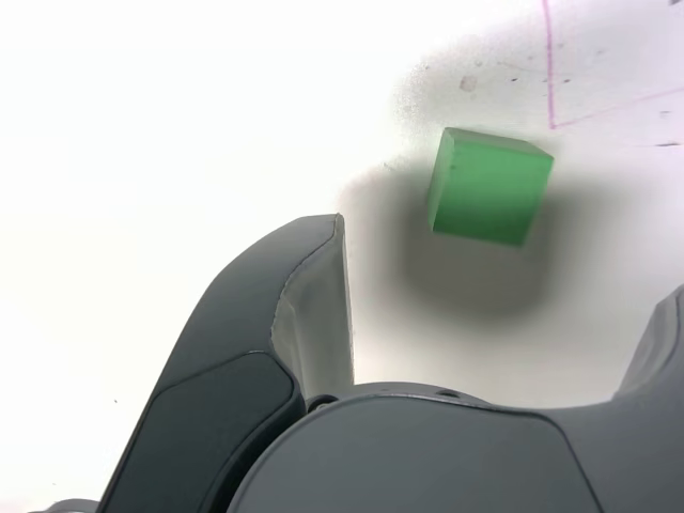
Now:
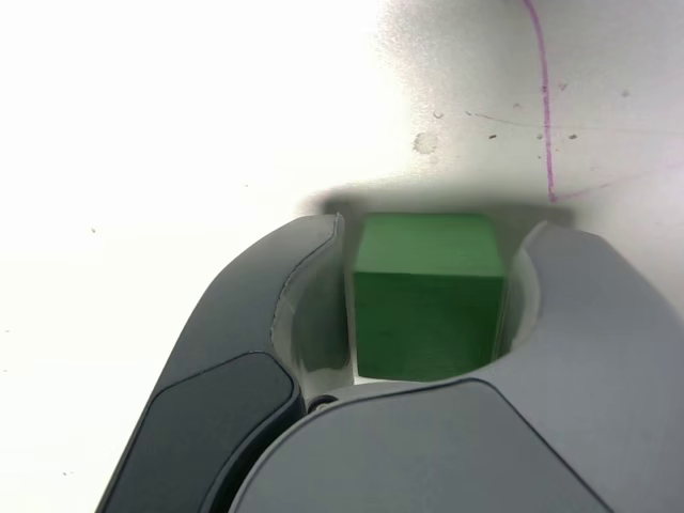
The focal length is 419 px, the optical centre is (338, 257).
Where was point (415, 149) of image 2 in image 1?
[461, 87]
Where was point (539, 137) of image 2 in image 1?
[544, 81]
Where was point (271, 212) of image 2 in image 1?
[351, 136]
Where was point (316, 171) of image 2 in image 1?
[389, 104]
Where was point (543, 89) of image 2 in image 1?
[548, 47]
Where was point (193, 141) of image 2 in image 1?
[300, 79]
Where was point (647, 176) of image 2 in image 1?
[614, 110]
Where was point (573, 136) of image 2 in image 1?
[567, 80]
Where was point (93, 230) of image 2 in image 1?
[202, 152]
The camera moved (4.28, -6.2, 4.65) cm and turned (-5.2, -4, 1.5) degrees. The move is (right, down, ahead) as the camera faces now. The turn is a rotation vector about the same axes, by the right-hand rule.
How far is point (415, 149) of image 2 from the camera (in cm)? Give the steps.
Match in image 1: (461, 87)
Lens distortion: small
Without the rotation = (461, 87) rotated by (5.2, 4, -1.5) degrees = (494, 32)
Disparity in y = 32 - 149 = -117 px
Pixels from centre = 32 - 257 = -225 px
Depth = (focal length · move down - pixels from centre · move ahead) / disparity = (419 · (-6.2) - (-225) · 4.65) / (-117) = (-2597.8 - (-1046.25)) / (-117) = -1551.55 / (-117) = 13.3 cm
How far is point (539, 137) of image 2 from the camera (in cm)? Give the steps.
Match in image 1: (544, 81)
Lens distortion: small
Without the rotation = (544, 81) rotated by (5.2, 4, -1.5) degrees = (587, 20)
Disparity in y = 20 - 137 = -117 px
Pixels from centre = 20 - 257 = -237 px
Depth = (focal length · move down - pixels from centre · move ahead) / disparity = (419 · (-6.2) - (-237) · 4.65) / (-117) = (-2597.8 - (-1102.05)) / (-117) = -1495.75 / (-117) = 12.8 cm
